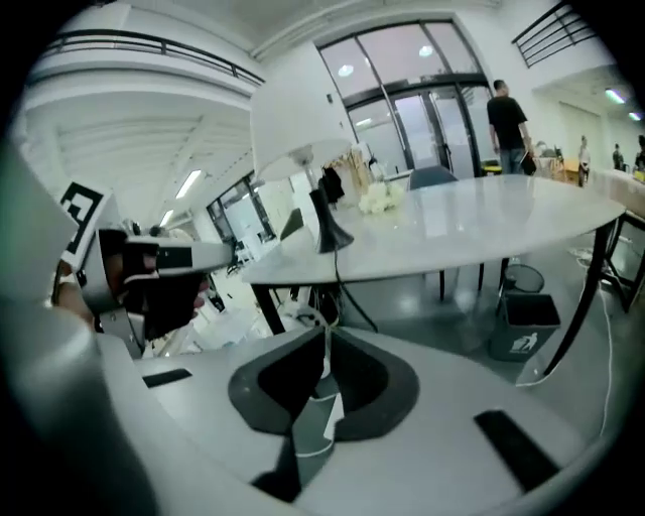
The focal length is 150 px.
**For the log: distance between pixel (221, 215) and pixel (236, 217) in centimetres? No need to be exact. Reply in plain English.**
The distance of pixel (221, 215) from pixel (236, 217) is about 72 centimeters.

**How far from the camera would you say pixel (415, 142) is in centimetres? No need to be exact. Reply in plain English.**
Seen from the camera, pixel (415, 142) lies at a depth of 254 centimeters.

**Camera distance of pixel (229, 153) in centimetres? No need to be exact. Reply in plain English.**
The camera depth at pixel (229, 153) is 287 centimeters.

